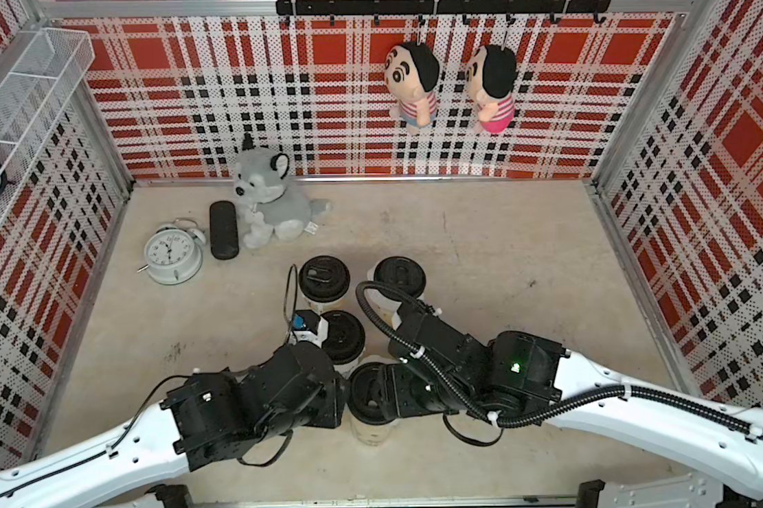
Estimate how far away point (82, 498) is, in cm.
44.0
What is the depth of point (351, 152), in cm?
124.6
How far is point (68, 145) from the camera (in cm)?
104.4
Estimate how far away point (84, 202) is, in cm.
110.6
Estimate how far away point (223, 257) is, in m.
1.077
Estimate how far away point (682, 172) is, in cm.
99.1
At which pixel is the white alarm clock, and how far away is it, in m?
(174, 255), 1.047 m
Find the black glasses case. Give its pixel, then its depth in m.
(223, 215), 1.151 m
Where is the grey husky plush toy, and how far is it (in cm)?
(272, 207), 104.6 cm
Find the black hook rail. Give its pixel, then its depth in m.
(554, 7), 0.903 m
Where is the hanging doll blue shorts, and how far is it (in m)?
(411, 67), 0.930 m
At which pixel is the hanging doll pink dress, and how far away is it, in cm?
(493, 69), 97.5 cm
